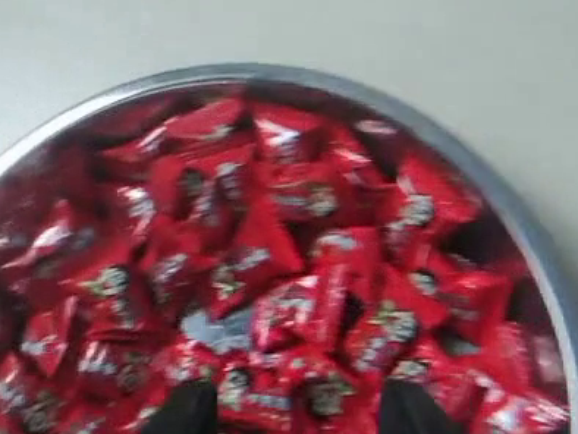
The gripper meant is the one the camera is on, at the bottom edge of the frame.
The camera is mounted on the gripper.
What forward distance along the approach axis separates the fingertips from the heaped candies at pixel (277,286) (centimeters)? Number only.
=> 13.2
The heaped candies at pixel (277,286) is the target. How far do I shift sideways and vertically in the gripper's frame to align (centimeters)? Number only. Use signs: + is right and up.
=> [-0.7, -3.3]
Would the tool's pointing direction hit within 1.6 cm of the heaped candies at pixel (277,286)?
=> Nope.
